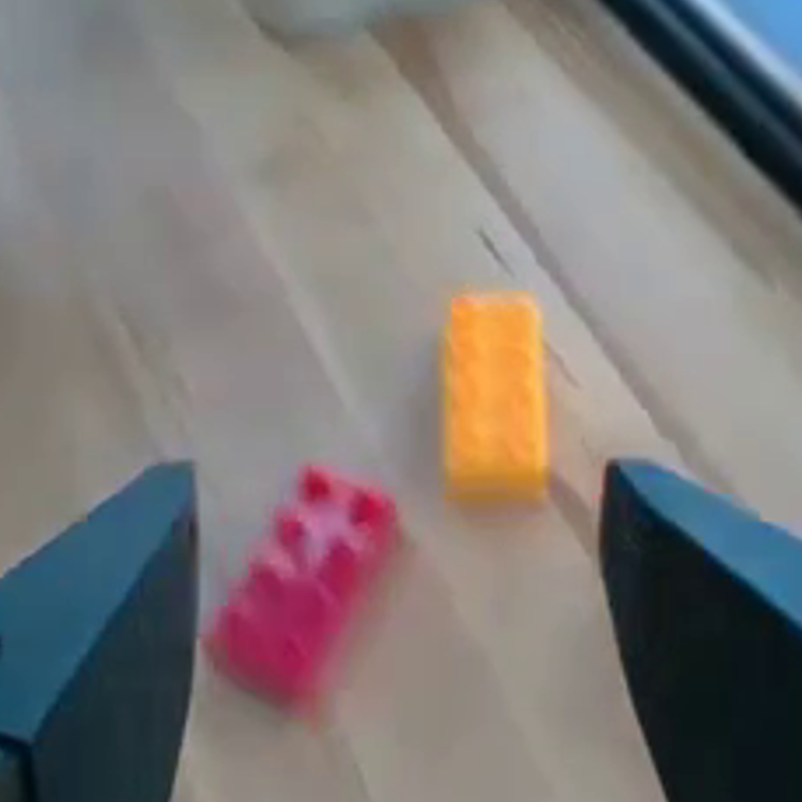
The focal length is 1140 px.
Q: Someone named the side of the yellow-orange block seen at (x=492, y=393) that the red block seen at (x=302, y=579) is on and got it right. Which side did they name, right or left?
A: left
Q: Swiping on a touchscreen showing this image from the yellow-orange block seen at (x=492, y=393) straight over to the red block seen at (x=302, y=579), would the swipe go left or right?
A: left
